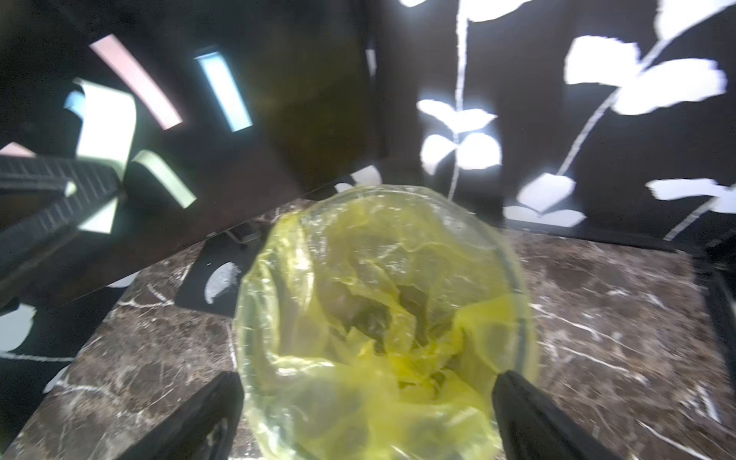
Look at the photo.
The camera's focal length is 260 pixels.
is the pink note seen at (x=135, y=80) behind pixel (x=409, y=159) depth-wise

no

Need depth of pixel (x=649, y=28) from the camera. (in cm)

27.9 cm

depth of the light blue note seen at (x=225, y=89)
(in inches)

10.7 in

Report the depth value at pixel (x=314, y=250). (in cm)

27.8 cm

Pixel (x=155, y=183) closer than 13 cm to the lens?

no

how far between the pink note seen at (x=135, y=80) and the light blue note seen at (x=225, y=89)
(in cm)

7.7 cm

